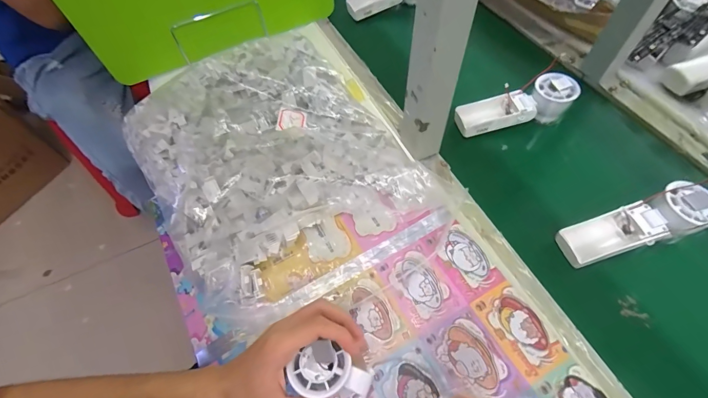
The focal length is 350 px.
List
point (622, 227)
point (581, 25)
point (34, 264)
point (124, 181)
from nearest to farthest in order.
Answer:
point (622, 227) < point (581, 25) < point (124, 181) < point (34, 264)

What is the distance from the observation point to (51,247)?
1.282 metres

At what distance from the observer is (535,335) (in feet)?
1.184

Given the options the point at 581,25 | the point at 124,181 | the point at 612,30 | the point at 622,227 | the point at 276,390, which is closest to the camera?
the point at 276,390

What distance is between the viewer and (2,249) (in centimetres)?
129.7

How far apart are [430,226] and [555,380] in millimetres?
195

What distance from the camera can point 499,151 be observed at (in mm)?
589

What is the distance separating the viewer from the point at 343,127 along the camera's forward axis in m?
0.467

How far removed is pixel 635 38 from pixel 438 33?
380 millimetres

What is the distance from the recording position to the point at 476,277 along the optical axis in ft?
1.296

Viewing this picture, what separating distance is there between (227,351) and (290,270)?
108 millimetres

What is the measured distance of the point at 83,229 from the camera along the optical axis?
1.312 metres

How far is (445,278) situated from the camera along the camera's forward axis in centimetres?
39.6

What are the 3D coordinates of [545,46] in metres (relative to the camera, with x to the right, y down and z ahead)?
(0.340, -0.271, 0.625)

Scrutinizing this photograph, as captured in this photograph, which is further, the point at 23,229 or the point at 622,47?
the point at 23,229

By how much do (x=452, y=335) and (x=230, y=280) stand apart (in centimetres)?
24.5

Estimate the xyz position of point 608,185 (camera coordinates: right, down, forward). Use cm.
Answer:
(43.4, -2.2, 60.2)

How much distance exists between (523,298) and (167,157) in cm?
46.2

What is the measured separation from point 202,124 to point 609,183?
662mm

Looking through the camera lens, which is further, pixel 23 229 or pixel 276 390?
pixel 23 229

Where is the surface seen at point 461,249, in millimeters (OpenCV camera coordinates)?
(126, 59, 411)

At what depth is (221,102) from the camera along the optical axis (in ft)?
1.657
